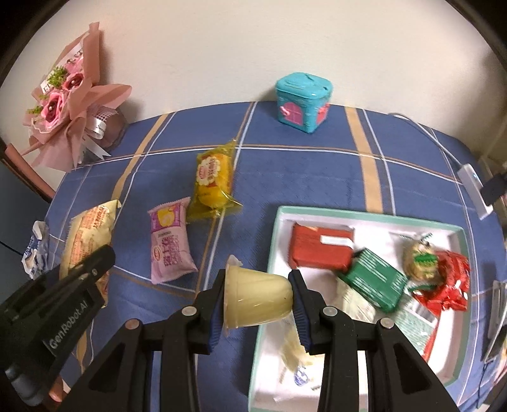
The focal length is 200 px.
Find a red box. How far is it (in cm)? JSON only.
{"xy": [320, 249], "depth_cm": 19.5}
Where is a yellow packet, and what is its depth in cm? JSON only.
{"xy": [214, 182], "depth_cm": 22.6}
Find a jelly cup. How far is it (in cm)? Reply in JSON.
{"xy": [257, 299], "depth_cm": 9.3}
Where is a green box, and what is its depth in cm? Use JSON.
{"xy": [375, 280], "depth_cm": 16.9}
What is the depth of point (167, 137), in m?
0.357
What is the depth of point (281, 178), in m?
0.268
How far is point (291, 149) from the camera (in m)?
0.292
